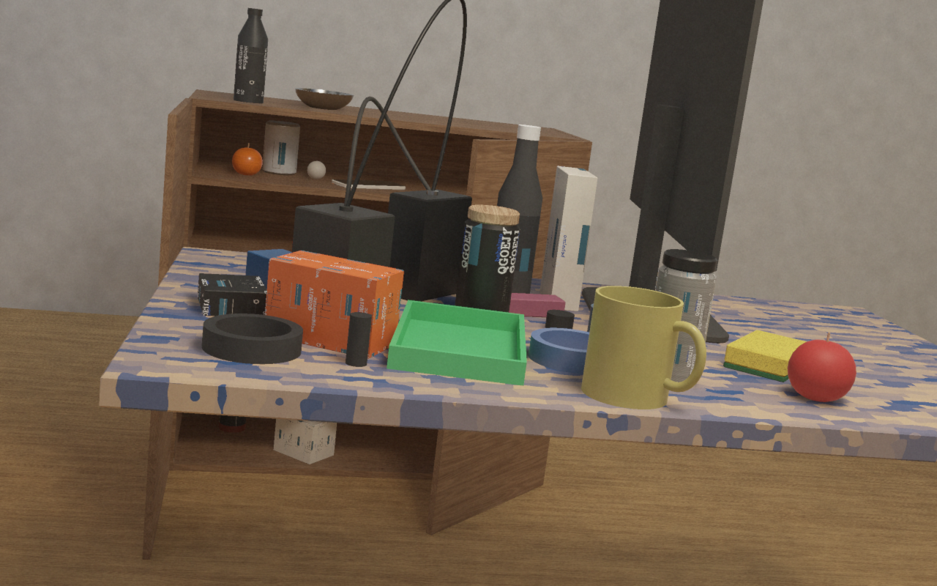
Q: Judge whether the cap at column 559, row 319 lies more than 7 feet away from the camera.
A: No.
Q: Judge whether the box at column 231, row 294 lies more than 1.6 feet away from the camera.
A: Yes.
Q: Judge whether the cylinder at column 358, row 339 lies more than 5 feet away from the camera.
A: No.
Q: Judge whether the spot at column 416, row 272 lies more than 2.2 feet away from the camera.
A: Yes.
